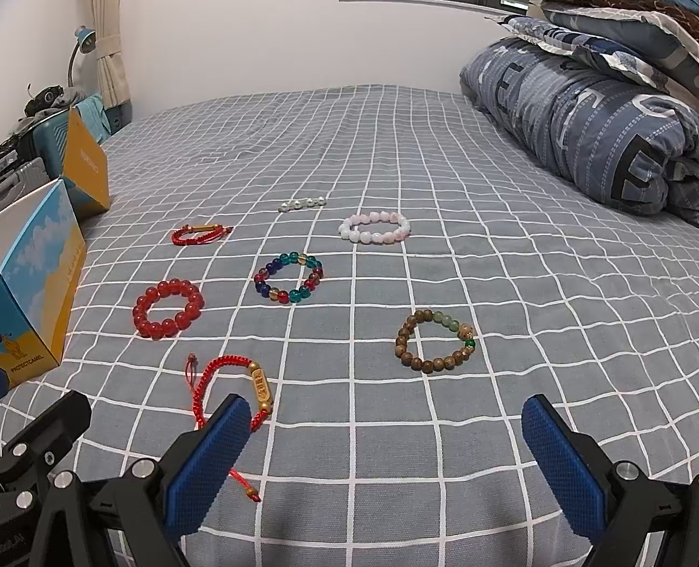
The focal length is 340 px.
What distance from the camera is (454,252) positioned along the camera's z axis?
33.2 centimetres

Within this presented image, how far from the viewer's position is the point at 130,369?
0.221 m

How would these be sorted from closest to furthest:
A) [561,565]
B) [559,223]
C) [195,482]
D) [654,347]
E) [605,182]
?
[195,482] → [561,565] → [654,347] → [559,223] → [605,182]

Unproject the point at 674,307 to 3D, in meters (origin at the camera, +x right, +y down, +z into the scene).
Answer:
(0.348, 0.019, 0.232)

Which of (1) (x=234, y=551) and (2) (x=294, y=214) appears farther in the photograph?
(2) (x=294, y=214)

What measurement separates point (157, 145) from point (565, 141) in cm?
111.2

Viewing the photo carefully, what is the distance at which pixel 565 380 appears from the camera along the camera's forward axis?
0.198 m

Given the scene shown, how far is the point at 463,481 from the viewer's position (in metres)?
0.152

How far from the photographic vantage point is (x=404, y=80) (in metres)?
1.077

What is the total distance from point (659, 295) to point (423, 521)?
344 millimetres

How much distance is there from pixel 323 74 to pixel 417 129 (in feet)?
1.749

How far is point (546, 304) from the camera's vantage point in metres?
0.263

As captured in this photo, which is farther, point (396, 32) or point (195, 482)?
point (396, 32)

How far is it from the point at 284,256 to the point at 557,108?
1.950ft

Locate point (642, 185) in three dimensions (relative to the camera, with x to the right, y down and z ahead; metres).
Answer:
(0.449, -0.167, 0.356)

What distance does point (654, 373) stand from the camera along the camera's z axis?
0.183 metres

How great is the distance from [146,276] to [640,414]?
0.472 metres

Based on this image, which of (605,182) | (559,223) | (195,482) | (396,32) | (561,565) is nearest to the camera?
(195,482)

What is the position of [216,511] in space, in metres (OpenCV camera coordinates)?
(-0.078, 0.122, 0.142)

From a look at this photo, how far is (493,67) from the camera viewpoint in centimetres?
77.0

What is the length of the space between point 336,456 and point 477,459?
0.266 ft

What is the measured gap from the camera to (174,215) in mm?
444

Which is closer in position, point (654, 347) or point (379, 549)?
point (379, 549)
